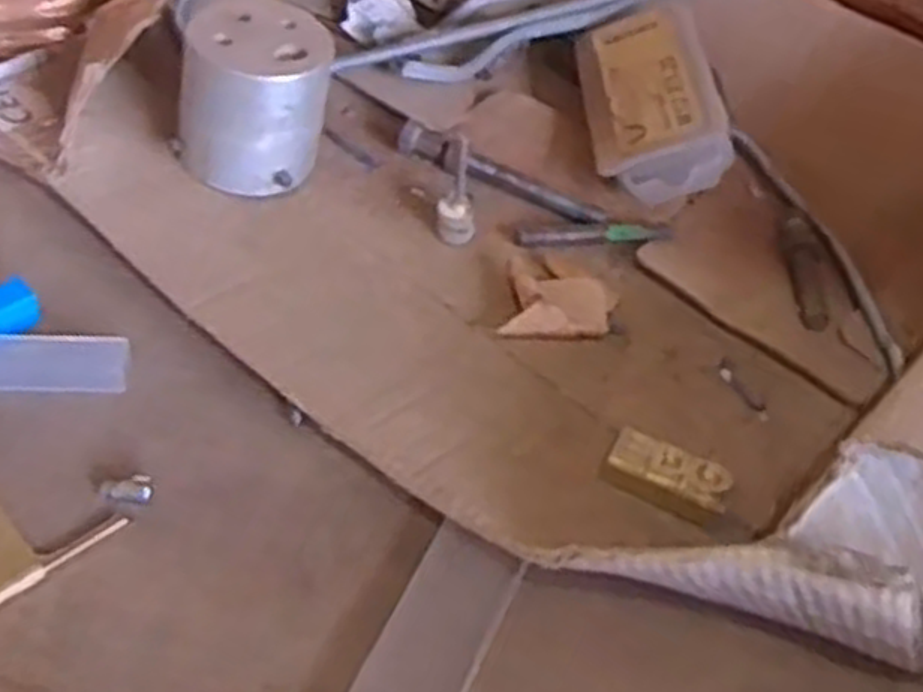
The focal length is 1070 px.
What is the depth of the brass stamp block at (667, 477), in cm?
29.6
